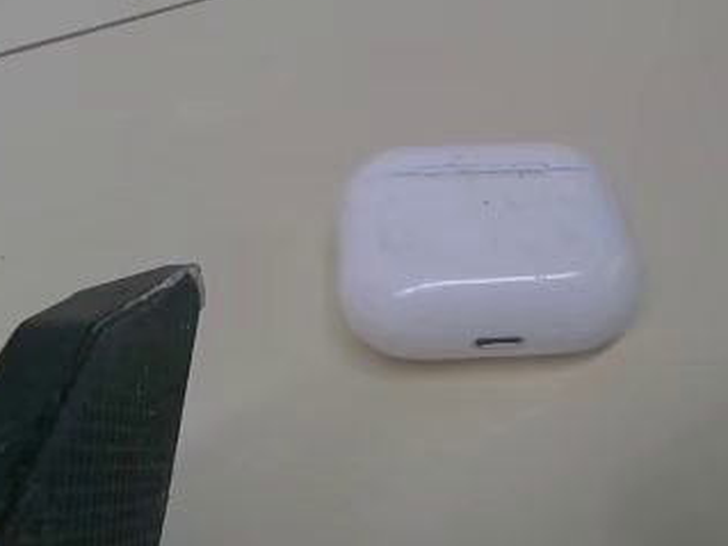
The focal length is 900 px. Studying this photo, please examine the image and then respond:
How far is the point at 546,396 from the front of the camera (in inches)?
5.86

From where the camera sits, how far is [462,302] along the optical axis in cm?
14.6

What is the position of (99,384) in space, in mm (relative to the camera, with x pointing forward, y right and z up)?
(74, -21, -9)

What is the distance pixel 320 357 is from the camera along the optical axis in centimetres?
15.5

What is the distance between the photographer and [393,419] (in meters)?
0.146

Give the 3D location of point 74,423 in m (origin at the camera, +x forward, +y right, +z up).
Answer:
(0.070, -0.022, -0.011)

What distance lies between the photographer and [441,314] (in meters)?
0.146

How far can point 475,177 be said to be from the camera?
0.538 ft

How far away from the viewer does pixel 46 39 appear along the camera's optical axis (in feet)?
0.777

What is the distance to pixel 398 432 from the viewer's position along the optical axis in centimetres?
14.4

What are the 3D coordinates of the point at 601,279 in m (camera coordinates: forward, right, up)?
(0.148, 0.040, -0.001)

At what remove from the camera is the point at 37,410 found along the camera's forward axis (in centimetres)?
6.8
